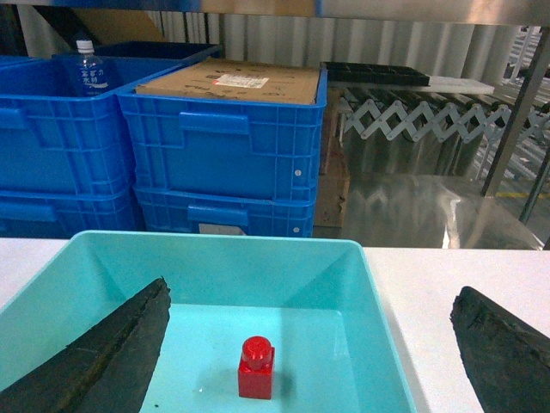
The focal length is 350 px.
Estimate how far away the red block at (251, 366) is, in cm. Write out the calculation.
True size ≈ 3.0 cm
Edge pixels: (239, 366), (273, 368)
Size in the image = √((273 - 239)² + (368 - 366)²) = 34 px
Depth = focal length × true size / size in the image = 350 × 3.0 / 34 = 30.9 cm
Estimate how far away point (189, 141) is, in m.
0.540
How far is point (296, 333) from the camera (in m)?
0.392
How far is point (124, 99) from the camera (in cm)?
51.7
